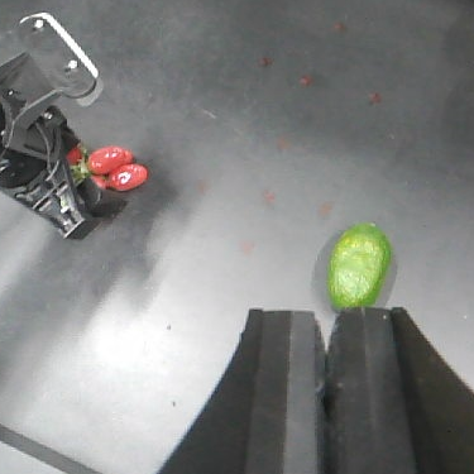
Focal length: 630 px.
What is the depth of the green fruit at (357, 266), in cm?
55.0
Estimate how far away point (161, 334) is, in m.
0.55
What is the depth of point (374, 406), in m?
0.09
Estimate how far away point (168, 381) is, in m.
0.53
